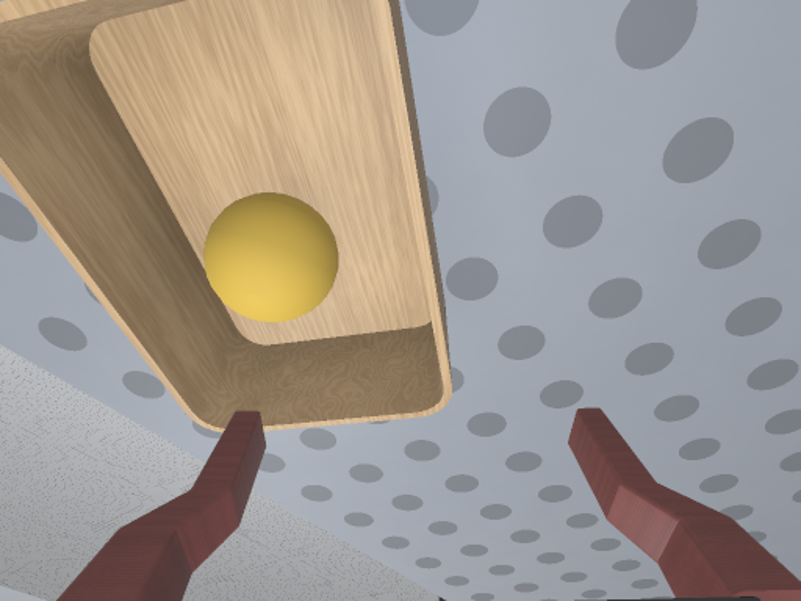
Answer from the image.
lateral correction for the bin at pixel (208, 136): Left.
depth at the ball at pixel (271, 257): 155 mm.
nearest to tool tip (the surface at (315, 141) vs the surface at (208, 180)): The surface at (315, 141).
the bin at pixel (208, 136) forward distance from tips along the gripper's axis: 100 mm.
